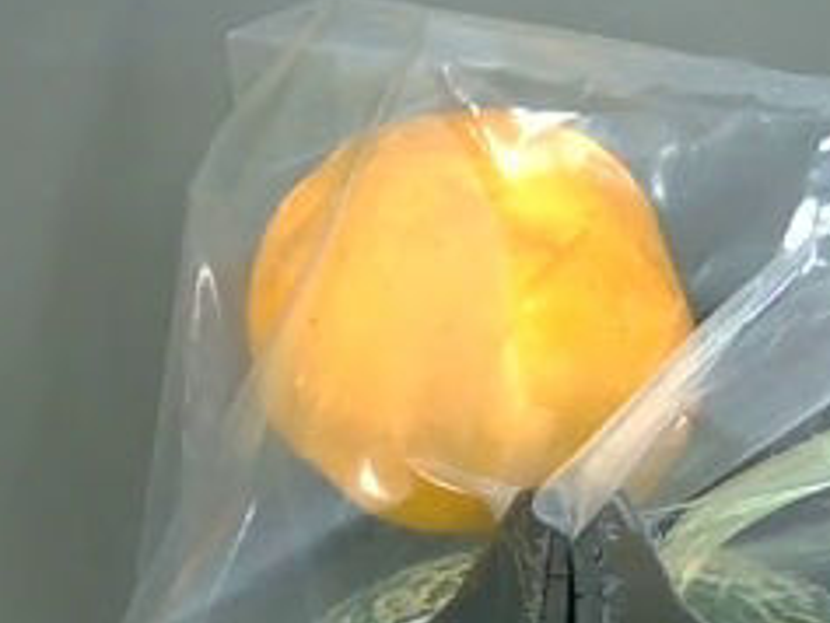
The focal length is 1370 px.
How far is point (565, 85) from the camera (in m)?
0.270
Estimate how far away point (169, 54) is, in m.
0.256
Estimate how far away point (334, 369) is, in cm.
20.3
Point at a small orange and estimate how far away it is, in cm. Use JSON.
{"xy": [464, 285], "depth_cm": 20.6}
